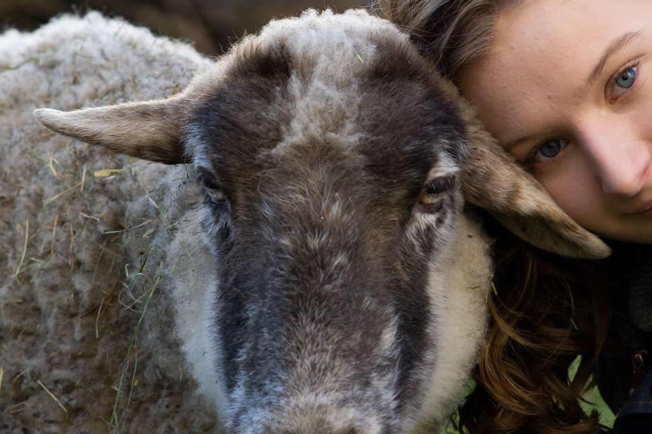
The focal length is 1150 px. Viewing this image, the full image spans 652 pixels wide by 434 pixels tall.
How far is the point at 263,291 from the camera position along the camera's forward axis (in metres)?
1.95

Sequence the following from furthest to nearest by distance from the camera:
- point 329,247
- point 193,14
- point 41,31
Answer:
point 193,14 → point 41,31 → point 329,247

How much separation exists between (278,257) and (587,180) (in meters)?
0.63

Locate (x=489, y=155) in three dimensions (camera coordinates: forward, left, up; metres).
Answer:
(2.14, -0.30, 0.11)

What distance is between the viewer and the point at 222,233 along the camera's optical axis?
211cm

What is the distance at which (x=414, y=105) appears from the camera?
2.07 metres

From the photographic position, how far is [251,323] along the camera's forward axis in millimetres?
1951

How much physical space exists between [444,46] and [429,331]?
556 millimetres

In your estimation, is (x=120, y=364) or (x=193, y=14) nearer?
(x=120, y=364)

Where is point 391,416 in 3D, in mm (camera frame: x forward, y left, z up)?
(1937, -110, -336)

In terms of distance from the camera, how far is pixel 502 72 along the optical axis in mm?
2163

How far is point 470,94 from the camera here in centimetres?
223

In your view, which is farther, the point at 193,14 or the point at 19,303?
the point at 193,14

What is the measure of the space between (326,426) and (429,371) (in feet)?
1.18

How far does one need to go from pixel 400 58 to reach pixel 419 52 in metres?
0.10

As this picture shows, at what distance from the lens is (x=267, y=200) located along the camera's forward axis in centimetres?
199

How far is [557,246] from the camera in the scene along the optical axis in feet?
7.31

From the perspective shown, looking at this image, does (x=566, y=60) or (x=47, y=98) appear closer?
(x=566, y=60)

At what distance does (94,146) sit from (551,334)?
3.32 feet

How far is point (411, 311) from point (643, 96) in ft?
1.89

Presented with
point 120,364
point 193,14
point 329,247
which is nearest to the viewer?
point 329,247

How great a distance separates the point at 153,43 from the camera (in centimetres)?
265

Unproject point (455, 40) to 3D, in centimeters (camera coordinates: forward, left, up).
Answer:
(222, -25, 34)
